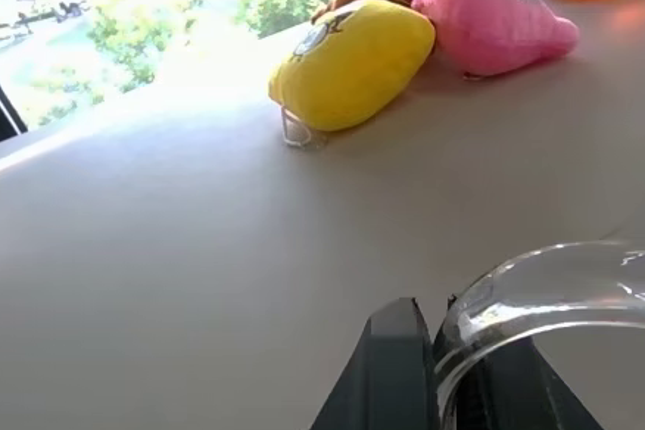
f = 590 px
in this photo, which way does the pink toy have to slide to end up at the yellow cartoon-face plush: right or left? left
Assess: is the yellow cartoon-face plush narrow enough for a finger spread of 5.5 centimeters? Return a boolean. false
